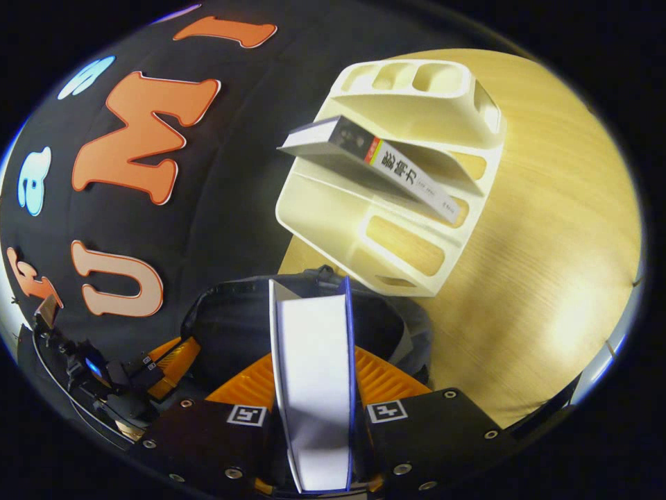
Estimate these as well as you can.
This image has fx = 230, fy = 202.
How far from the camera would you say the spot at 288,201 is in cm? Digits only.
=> 33.9
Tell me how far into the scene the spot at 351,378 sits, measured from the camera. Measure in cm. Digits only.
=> 8.1
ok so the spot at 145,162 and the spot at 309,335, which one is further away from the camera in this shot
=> spot at 145,162
